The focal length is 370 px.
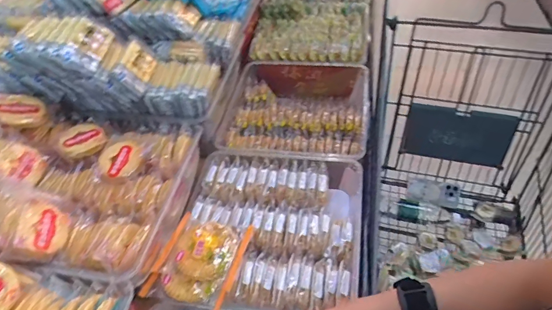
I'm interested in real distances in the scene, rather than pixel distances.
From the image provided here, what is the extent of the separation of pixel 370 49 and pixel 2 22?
2.713ft

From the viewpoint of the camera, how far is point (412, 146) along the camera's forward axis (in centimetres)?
106.1

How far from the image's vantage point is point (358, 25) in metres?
0.958

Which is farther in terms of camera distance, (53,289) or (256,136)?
(256,136)

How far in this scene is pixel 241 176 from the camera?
69.9cm

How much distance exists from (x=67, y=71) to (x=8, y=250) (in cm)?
29.3

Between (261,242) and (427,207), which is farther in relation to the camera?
(427,207)

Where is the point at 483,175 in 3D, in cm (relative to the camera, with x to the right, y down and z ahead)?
(58.7, 5.8, 103.1)

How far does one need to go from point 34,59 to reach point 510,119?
3.366ft

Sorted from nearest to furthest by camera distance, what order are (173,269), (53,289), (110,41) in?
1. (53,289)
2. (173,269)
3. (110,41)

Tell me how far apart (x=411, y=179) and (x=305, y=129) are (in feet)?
1.629

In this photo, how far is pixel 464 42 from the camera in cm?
89.6

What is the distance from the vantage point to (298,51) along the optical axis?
91.6 cm

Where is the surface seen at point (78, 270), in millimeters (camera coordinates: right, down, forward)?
(-264, 155, 496)

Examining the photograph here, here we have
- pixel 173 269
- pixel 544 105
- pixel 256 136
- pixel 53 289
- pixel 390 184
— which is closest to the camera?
pixel 53 289

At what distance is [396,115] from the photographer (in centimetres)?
103.5

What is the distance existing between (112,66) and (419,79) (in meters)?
0.789

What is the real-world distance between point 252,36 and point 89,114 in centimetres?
45.3

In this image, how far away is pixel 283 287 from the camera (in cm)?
54.4

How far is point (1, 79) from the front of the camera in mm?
661

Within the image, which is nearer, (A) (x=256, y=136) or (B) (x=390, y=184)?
(A) (x=256, y=136)

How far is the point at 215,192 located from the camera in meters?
0.678

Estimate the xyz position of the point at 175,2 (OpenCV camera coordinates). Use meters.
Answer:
(-0.215, -0.329, 0.790)
